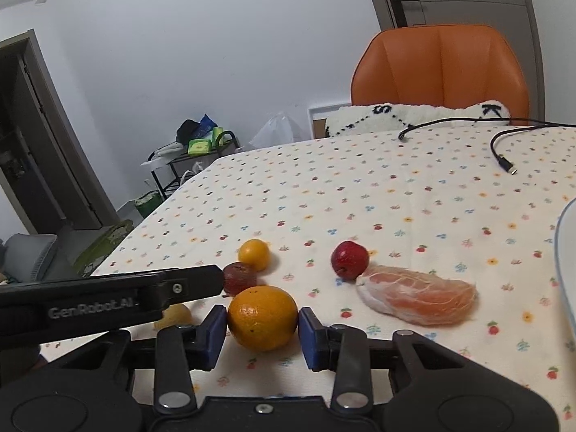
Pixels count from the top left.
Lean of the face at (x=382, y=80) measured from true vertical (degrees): 19
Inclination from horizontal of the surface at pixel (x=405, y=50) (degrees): 62
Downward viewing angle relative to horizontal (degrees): 30
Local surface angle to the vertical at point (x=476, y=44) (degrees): 30
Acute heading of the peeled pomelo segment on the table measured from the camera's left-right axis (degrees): 33
